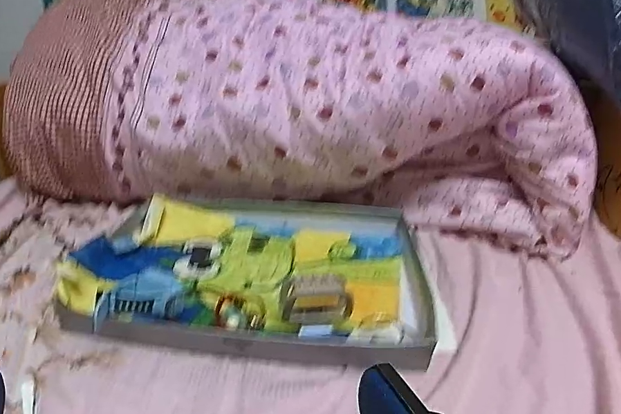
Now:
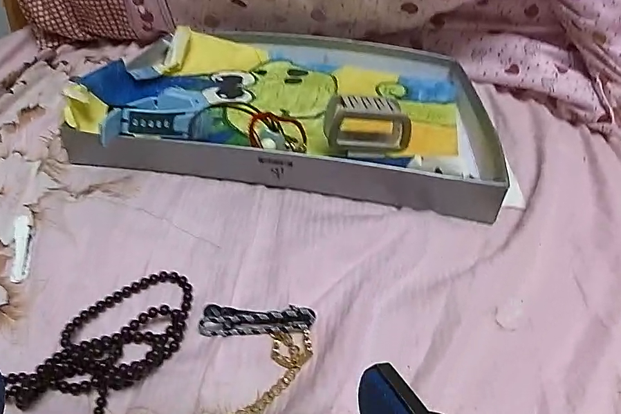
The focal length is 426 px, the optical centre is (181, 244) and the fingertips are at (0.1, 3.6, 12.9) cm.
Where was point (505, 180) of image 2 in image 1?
[436, 335]
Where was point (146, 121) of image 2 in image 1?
[130, 304]
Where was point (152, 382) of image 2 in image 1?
out of view
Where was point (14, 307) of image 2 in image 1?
out of view
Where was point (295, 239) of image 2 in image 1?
[254, 406]
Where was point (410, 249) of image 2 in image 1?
[348, 408]
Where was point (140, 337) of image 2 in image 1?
out of view
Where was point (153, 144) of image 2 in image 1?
[136, 325]
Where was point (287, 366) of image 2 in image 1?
out of view
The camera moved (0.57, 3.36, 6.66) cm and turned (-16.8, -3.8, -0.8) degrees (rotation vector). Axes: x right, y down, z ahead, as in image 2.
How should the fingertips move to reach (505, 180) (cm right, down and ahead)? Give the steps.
Same point in image 1: (436, 335)
Lens distortion: too large to triangulate
Depth ~ 21.6 cm
Right of the camera ~ 21.2 cm
Down from the camera ~ -4.2 cm
From the fingertips = (right, down, depth) - fingertips = (21.2, -4.2, 21.6) - (0.1, 3.6, 12.9) = (21.1, -7.8, 8.7) cm
Between the fingers? no
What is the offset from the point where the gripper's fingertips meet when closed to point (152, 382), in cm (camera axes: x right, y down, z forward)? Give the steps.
Same point in image 1: out of view, so can't triangulate
Depth ~ 19.4 cm
Right of the camera ~ -1.4 cm
Down from the camera ~ 6.5 cm
From the fingertips = (right, down, depth) - fingertips = (-1.4, 6.5, 19.4) - (0.1, 3.6, 12.9) = (-1.5, 2.9, 6.5) cm
Between the fingers? no
